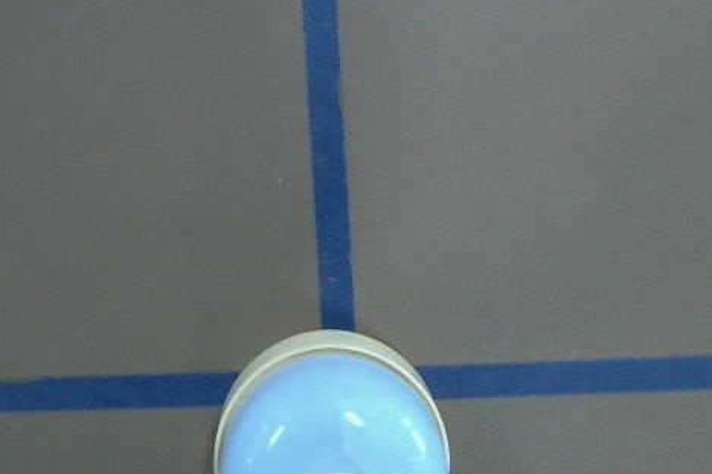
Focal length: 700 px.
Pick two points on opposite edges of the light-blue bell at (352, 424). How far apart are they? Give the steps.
True size ≈ 6.0 cm
Endpoints: (218, 424), (444, 424)
Size in the image = 444 - 218 = 226 px
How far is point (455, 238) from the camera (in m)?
0.204
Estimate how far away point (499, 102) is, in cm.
20.4
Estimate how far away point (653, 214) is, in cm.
20.3
